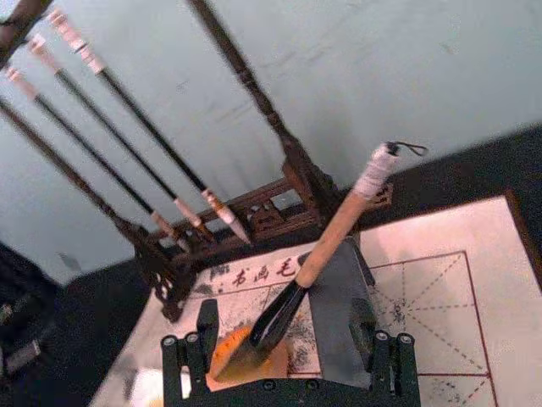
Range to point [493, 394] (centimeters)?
19.4 cm
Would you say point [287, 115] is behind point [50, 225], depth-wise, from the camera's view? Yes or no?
no
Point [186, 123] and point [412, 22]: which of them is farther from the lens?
point [186, 123]
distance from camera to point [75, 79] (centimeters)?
44.6 cm
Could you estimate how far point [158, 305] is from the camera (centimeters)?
49.4 cm
